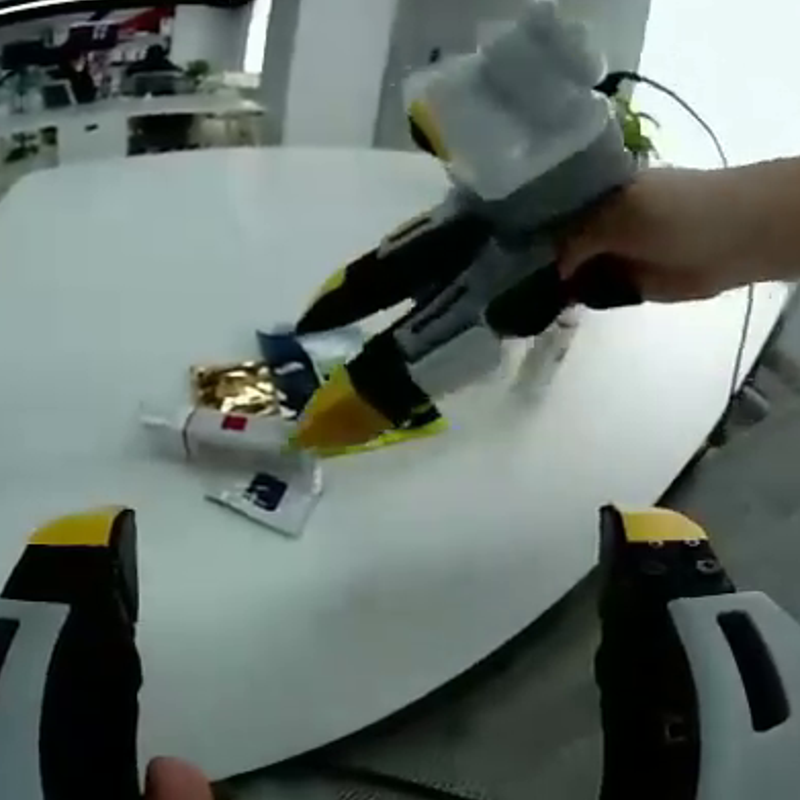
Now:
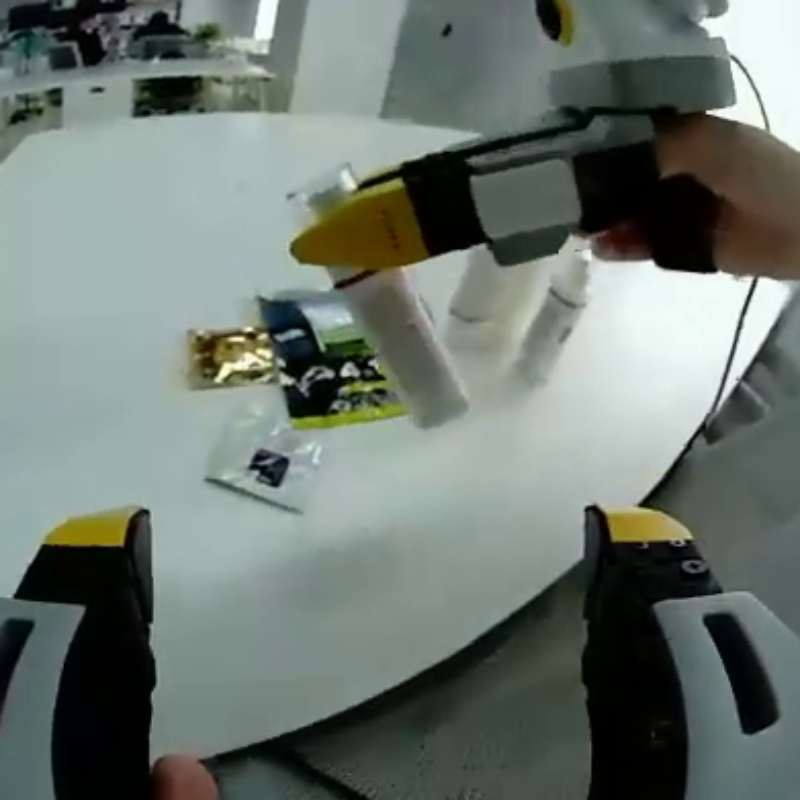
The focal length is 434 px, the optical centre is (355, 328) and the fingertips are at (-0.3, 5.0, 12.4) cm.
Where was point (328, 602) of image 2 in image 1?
[331, 622]
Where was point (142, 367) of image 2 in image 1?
[143, 402]
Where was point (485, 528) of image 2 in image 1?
[491, 546]
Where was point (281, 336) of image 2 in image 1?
[281, 369]
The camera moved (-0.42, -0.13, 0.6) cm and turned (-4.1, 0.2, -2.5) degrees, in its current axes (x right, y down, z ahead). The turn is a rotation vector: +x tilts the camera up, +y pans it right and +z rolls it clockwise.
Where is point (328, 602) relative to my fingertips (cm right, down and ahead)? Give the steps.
Same point in image 1: (331, 622)
Lens distortion: too large to triangulate
Estimated depth ≈ 18.9 cm
Right of the camera ≈ -1.4 cm
Down from the camera ≈ 14.0 cm
Offset = (right, down, depth) − fingertips = (-1.4, 14.0, 18.9) − (-0.3, 5.0, 12.4) = (-1.1, 9.0, 6.5) cm
Between the fingers? no
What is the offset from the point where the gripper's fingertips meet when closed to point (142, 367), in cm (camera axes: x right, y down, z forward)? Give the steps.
Same point in image 1: (143, 402)
Lens distortion: too large to triangulate
Estimated depth ≈ 29.2 cm
Right of the camera ≈ -15.8 cm
Down from the camera ≈ 2.9 cm
Offset = (right, down, depth) − fingertips = (-15.8, 2.9, 29.2) − (-0.3, 5.0, 12.4) = (-15.5, -2.1, 16.8) cm
Between the fingers? no
